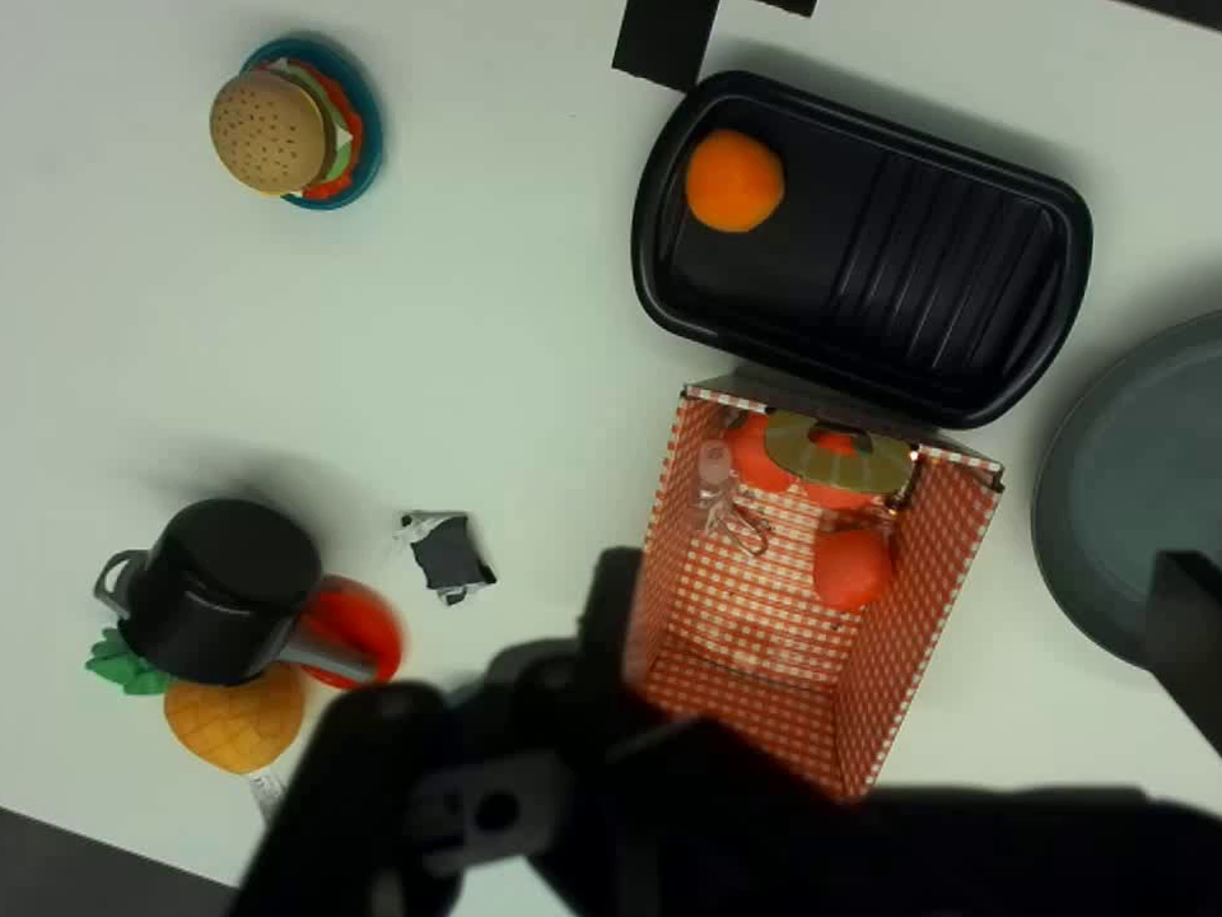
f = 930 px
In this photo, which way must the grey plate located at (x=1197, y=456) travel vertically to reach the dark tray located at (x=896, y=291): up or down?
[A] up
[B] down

[A] up

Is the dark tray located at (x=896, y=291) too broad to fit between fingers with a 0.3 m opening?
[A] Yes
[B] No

[B] No

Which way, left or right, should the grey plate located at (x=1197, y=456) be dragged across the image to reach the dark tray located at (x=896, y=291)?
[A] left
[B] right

[A] left

